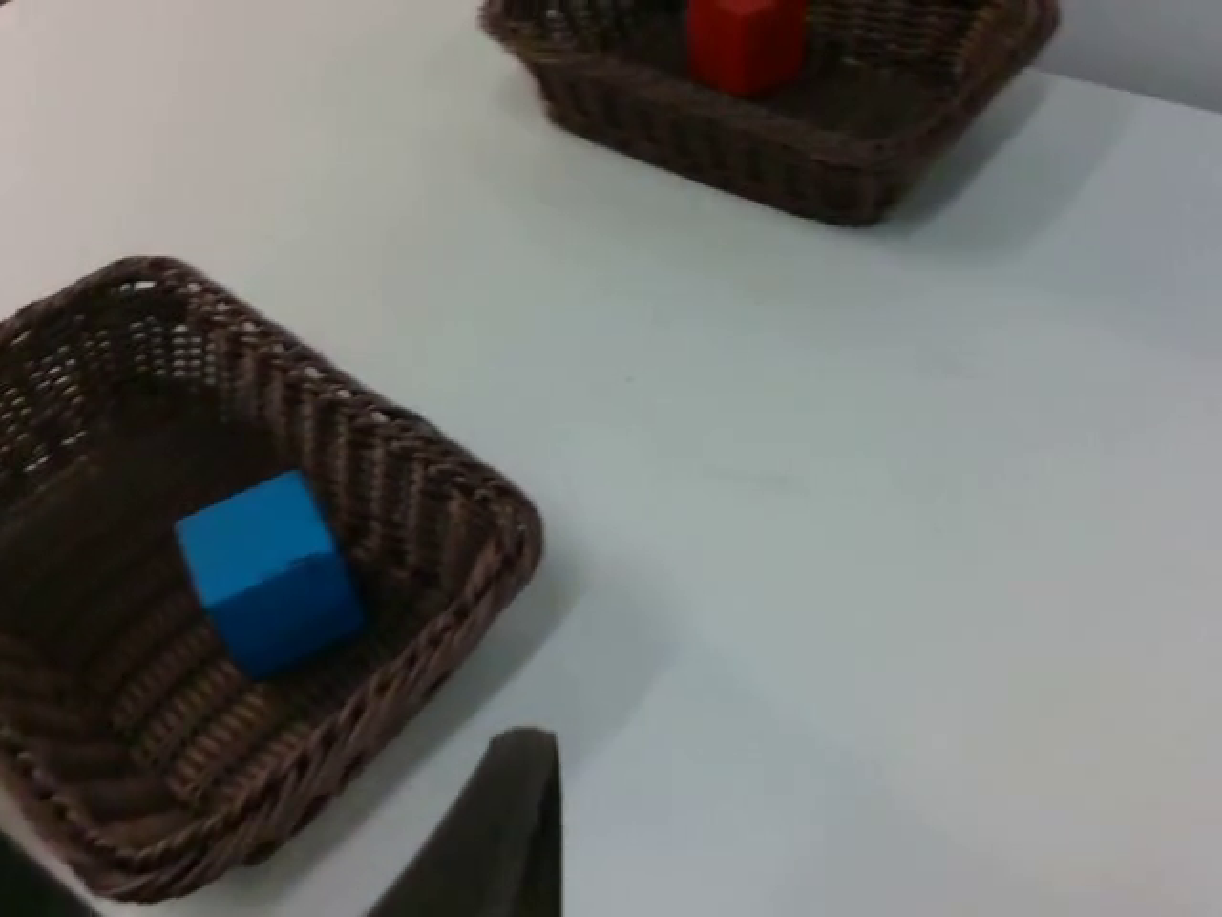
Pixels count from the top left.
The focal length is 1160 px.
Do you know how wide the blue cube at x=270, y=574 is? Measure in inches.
About 2 inches
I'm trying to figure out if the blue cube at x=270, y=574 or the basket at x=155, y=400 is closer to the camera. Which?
The blue cube
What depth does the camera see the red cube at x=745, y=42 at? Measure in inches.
About 26 inches
